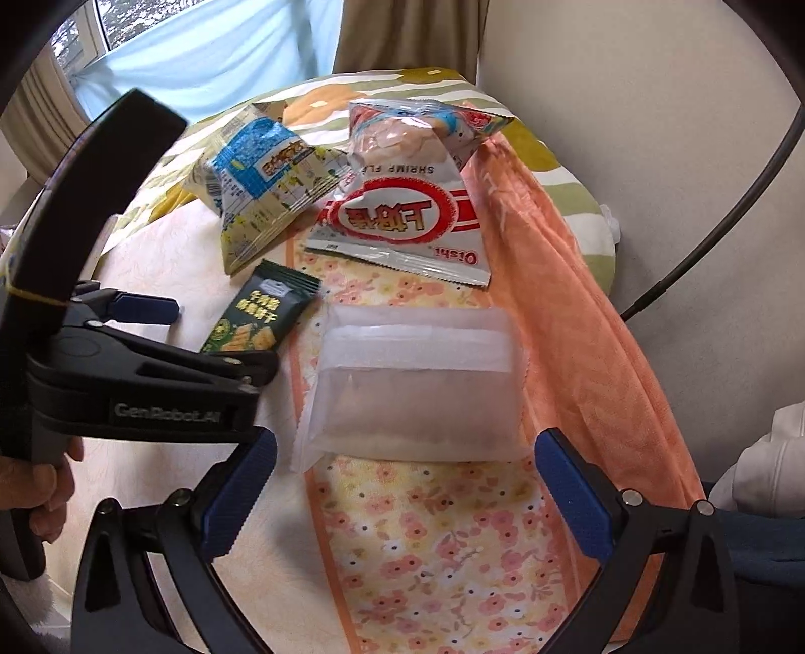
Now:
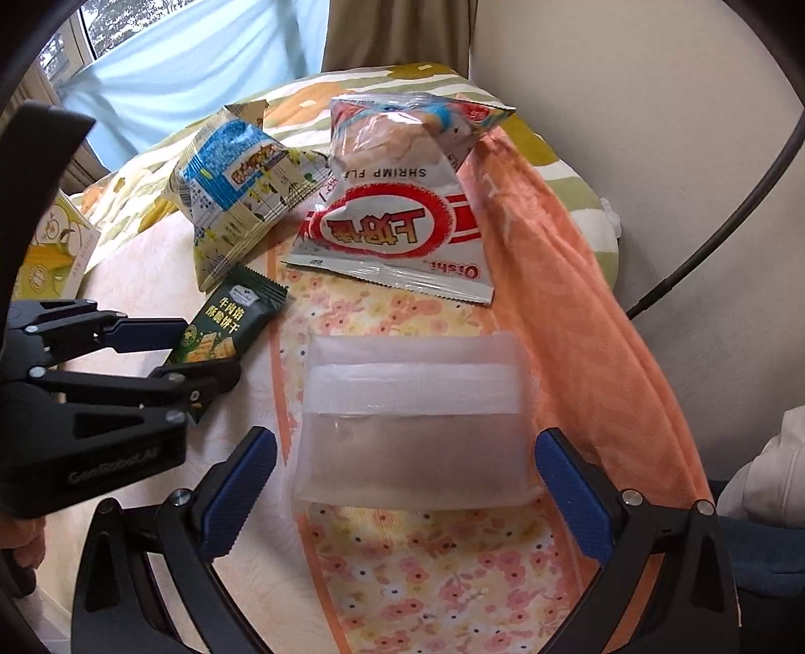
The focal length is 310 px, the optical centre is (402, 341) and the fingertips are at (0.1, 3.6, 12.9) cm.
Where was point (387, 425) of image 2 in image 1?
[396, 377]
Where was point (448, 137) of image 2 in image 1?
[454, 140]
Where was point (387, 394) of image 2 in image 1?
[396, 351]
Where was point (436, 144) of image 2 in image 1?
[443, 146]
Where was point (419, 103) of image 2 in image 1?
[429, 110]
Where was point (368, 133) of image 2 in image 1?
[384, 134]
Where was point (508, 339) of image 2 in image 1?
[503, 312]
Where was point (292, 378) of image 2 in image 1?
[307, 347]
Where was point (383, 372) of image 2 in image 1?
[393, 332]
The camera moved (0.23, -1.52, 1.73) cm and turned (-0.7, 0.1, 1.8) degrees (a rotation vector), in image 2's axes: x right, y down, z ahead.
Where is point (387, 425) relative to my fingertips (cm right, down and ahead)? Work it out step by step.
In image 1: (396, 377)
Lens distortion: small
Without the rotation = (396, 377) rotated by (0.7, -0.1, -1.8) degrees = (397, 373)
Parallax in y = 373 - 425 = -52 px
Pixels from centre = 373 - 341 = 32 px
Depth = (focal length * move down - pixels from centre * move ahead) / parallax = (310 * (-1.52) - 32 * 1.73) / (-52) = (-471.2 - 55.36) / (-52) = -526.56 / (-52) = 10.1 cm
Right of the camera = (x - centre x) * depth / focal length = (387 - 402) * 10.1 / 310 = -0.5 cm
Down from the camera = (y - centre y) * depth / focal length = (425 - 341) * 10.1 / 310 = 2.7 cm
From the fingertips = (right, down, depth) - fingertips = (-0.5, 2.7, 10.1) - (0.1, 3.6, 12.9) = (-0.6, -0.9, -2.8) cm
Between the fingers? maybe
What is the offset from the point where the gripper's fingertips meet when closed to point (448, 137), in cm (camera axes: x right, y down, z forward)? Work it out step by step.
In image 1: (454, 140)
Lens distortion: too large to triangulate
Depth by eye ≈ 12.2 cm
Right of the camera ≈ 2.2 cm
Down from the camera ≈ -9.7 cm
From the fingertips = (right, down, depth) - fingertips = (2.2, -9.7, 12.2) - (0.1, 3.6, 12.9) = (2.1, -13.3, -0.7) cm
Between the fingers? no
